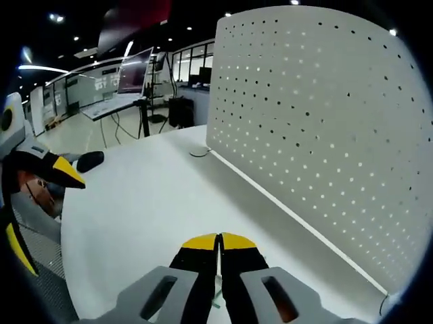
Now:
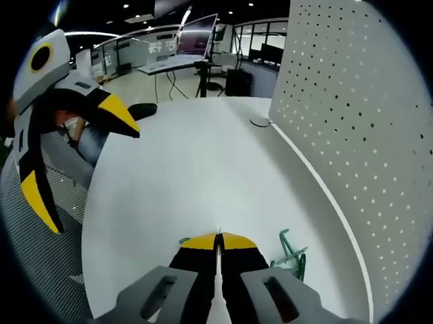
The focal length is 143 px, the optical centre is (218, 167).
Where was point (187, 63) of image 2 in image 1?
[126, 103]
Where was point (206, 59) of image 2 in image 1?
[144, 96]
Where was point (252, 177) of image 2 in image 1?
[198, 208]
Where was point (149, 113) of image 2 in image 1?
[97, 162]
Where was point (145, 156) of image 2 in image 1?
[102, 207]
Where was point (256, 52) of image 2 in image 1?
[195, 76]
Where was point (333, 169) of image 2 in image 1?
[275, 179]
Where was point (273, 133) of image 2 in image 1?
[213, 160]
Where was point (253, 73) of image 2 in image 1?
[193, 98]
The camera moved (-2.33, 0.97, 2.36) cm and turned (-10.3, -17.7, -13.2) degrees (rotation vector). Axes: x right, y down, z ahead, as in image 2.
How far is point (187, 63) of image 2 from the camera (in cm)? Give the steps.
Match in image 1: (126, 103)
Lens distortion: too large to triangulate
Depth by eye ~ 45.3 cm
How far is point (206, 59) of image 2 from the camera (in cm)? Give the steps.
Match in image 1: (144, 96)
Lens distortion: too large to triangulate
Depth by eye ~ 49.0 cm
